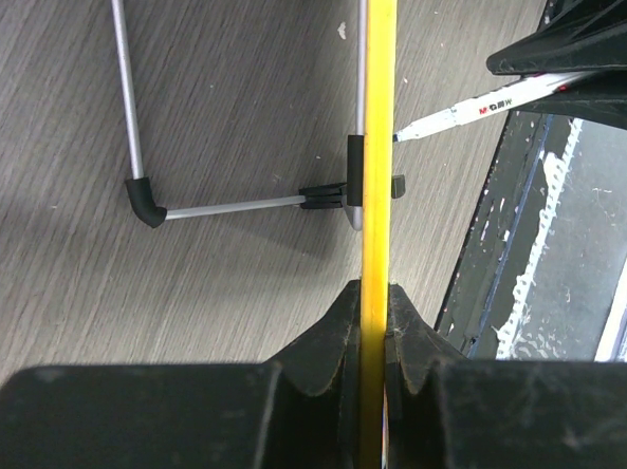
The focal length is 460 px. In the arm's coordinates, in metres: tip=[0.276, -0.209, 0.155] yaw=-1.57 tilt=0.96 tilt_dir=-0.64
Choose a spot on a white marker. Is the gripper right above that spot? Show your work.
White marker: pixel (536, 87)
Spot straight below the gripper: (210, 239)
Error right in the picture ≈ 0.096 m
Error up in the picture ≈ 0.075 m
Picture right, in the arm's axes = (cos(yaw), sin(yaw)) = (cos(-1.57), sin(-1.57)) = (0.001, -1.000)
Picture up, in the arm's axes = (-sin(yaw), cos(yaw)) = (1.000, 0.001)
Move = error right × picture right + error up × picture up = 0.096 × (0.001, -1.000) + 0.075 × (1.000, 0.001) = (0.075, -0.096) m
Target = tip + move = (0.276, -0.209) + (0.075, -0.096) = (0.351, -0.305) m
Distance to move = √(0.075² + (-0.096)²) = 0.122 m
Lined up (within 0.02 m)? 0.122 ≥ 0.02, so no
